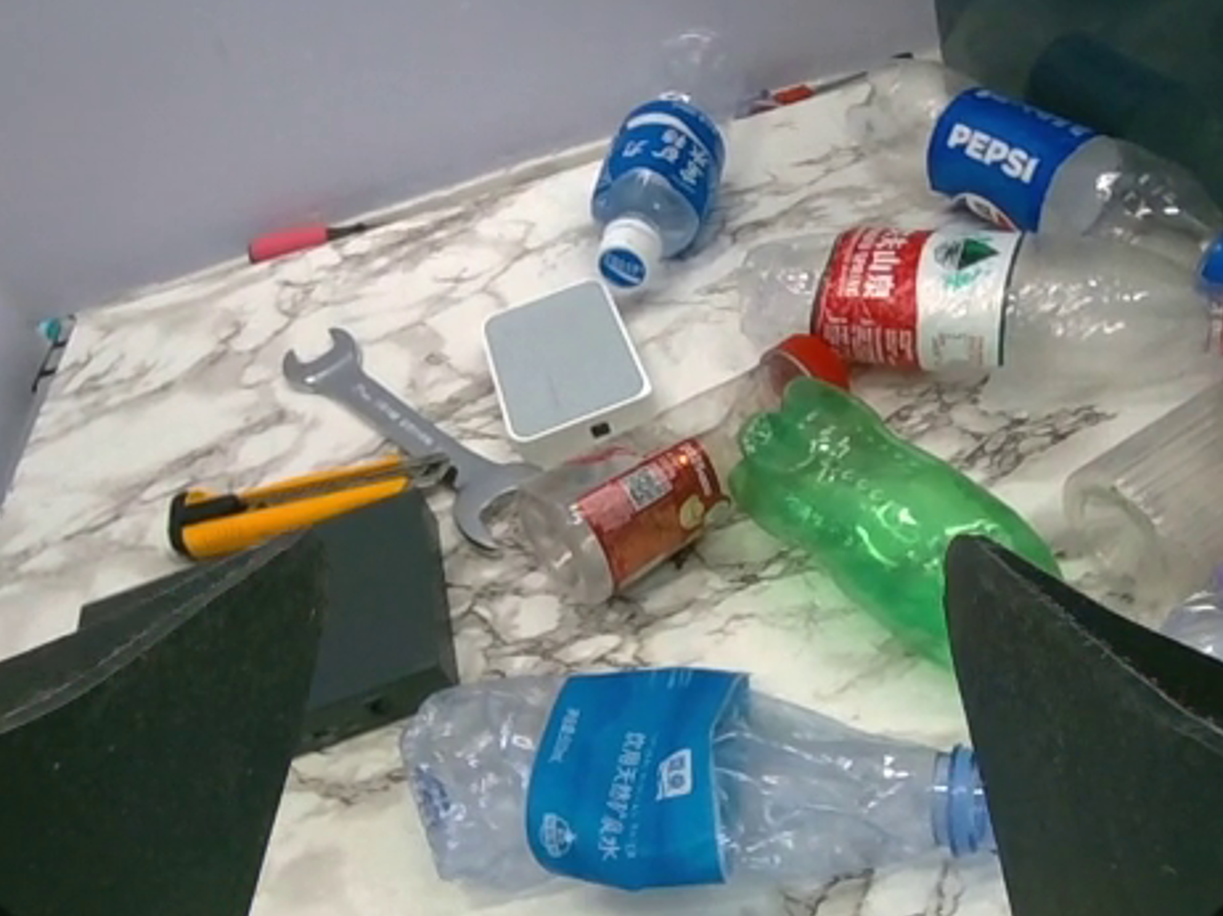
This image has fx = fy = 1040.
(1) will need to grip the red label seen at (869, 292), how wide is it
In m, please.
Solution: For the red label seen at (869, 292), the width is 0.043 m.
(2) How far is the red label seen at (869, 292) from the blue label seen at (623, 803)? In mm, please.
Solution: Taking depth into account, the red label seen at (869, 292) and the blue label seen at (623, 803) are 240 mm apart.
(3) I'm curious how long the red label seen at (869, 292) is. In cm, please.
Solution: The actual length of the red label seen at (869, 292) is close to 6.3 cm.
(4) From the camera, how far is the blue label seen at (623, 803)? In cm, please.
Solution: The distance between the lens and the blue label seen at (623, 803) is 32.0 cm.
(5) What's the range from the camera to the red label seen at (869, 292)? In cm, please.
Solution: The distance between the lens and the red label seen at (869, 292) is 45.0 cm.
